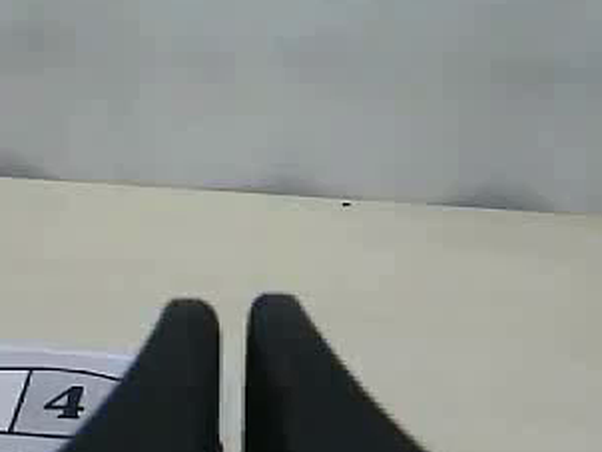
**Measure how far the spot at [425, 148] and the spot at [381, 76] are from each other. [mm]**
approximately 69 mm

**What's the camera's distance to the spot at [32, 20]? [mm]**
approximately 683 mm

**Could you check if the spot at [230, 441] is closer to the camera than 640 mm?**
yes

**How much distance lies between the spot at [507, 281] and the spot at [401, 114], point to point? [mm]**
approximately 149 mm

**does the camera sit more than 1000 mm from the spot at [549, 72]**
no

